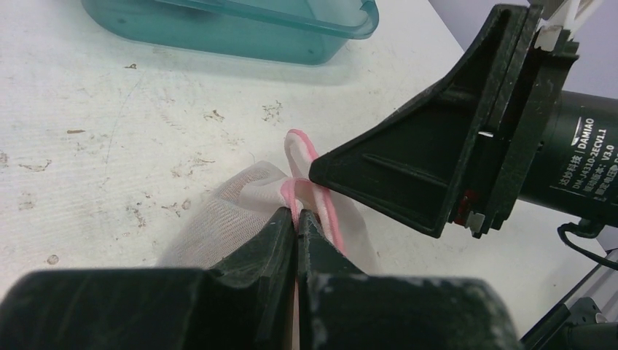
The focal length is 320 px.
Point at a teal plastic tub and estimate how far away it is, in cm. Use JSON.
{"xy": [288, 30], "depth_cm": 34.9}
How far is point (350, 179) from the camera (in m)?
0.176
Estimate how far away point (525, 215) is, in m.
0.493
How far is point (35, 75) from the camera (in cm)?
27.5
